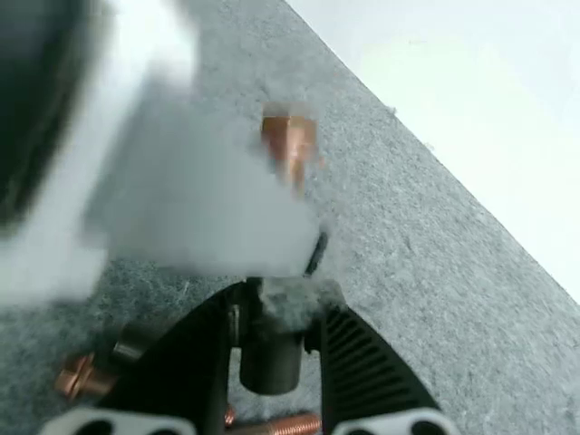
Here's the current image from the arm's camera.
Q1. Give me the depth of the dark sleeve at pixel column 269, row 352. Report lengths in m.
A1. 0.114 metres

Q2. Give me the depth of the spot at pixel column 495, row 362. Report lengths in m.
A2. 0.287 metres

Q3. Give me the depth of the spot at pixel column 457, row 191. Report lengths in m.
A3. 0.430 metres

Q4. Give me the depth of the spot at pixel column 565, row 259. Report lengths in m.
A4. 0.401 metres

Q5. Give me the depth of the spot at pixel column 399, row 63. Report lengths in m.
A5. 0.455 metres

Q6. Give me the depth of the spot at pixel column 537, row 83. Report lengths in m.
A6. 0.383 metres

